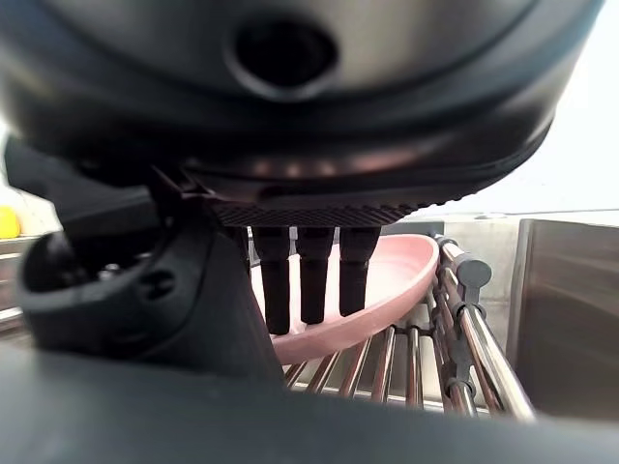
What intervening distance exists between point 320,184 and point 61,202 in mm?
46

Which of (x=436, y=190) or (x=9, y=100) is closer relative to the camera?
(x=9, y=100)

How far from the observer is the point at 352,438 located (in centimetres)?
3.6

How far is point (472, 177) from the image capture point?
0.063 metres

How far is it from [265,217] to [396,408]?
5.5 centimetres

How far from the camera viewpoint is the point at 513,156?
0.201 ft

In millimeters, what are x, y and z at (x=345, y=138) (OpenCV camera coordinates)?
(7, -19, 53)

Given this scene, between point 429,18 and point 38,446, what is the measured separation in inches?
3.00

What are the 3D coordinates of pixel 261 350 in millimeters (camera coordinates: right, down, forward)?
(-11, 25, 66)

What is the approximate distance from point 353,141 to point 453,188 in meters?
0.027

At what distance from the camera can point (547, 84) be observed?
0.168 feet

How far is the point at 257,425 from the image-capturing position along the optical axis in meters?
0.037

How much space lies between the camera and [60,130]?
0.047 meters

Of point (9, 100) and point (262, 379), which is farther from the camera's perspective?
point (262, 379)

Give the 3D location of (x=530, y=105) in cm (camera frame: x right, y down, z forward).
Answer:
(4.1, -2.5, 5.3)

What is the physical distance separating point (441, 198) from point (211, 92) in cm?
5.3

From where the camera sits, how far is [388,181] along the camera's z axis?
0.062 m

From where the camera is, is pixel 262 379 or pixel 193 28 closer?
pixel 193 28

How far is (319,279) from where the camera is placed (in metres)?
0.139

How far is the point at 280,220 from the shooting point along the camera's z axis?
8.3 centimetres

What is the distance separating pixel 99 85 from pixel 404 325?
142mm
